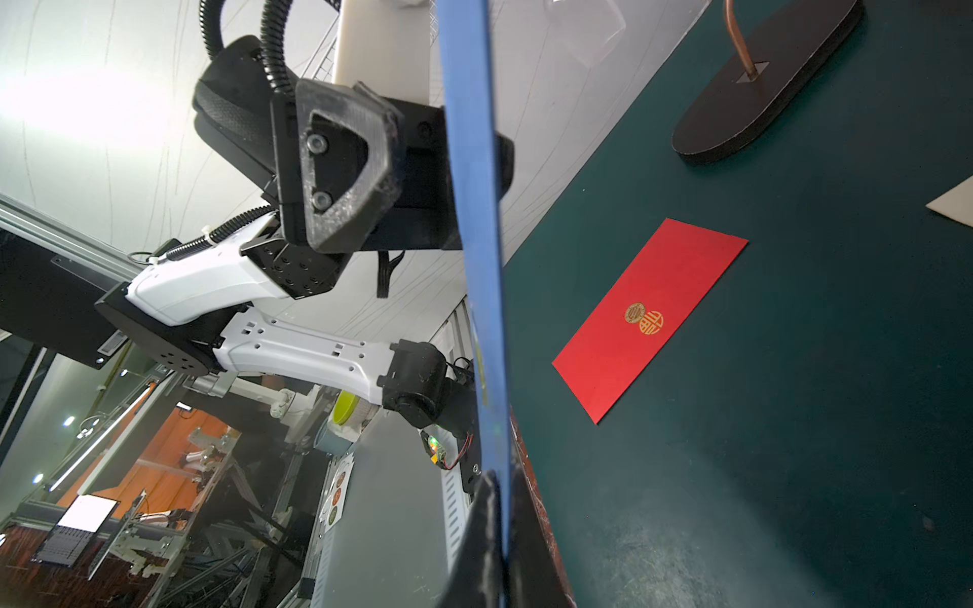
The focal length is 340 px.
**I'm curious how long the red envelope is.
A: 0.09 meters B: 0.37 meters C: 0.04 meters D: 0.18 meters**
D

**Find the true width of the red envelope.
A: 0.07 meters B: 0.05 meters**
A

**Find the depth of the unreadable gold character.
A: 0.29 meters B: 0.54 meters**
A

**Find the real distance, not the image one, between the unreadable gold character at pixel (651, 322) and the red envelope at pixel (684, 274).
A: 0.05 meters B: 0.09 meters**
A

